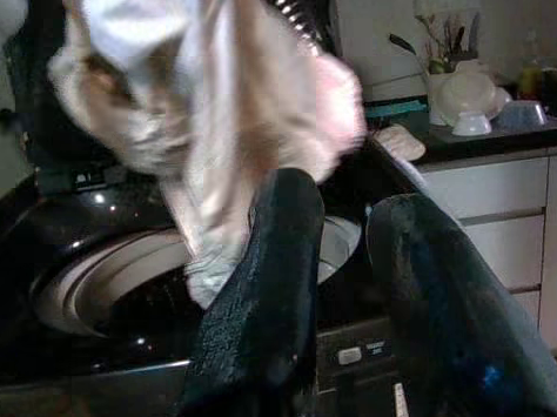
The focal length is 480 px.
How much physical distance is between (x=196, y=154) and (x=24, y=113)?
0.474 m

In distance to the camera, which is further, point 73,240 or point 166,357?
point 73,240

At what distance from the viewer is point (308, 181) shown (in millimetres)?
105

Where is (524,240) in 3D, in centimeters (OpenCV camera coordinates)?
(47.3, 6.1, 88.4)

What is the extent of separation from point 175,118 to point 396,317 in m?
0.354

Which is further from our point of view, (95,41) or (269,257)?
(95,41)

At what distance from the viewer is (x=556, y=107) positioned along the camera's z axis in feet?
3.201

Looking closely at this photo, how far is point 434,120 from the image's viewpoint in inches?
38.56

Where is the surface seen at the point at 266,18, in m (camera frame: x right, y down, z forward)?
(-0.010, -0.154, 0.377)

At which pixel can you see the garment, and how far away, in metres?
(198,82), 0.375 metres

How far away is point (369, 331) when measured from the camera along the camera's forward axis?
1.284 ft

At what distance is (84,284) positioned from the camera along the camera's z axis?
701mm

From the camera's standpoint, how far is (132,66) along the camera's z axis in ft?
1.190

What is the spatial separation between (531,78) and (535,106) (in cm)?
14.7

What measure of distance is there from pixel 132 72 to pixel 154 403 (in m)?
0.277

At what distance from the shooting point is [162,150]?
418mm

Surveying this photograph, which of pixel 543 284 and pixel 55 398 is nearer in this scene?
pixel 55 398

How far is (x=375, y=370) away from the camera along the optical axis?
0.400 meters
